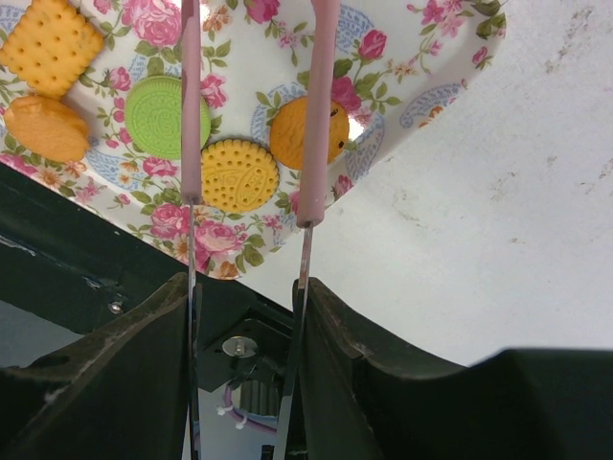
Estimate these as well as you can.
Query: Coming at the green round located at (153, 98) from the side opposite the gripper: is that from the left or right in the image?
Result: Left.
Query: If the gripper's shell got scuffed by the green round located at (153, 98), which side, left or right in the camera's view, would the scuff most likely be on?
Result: Left.
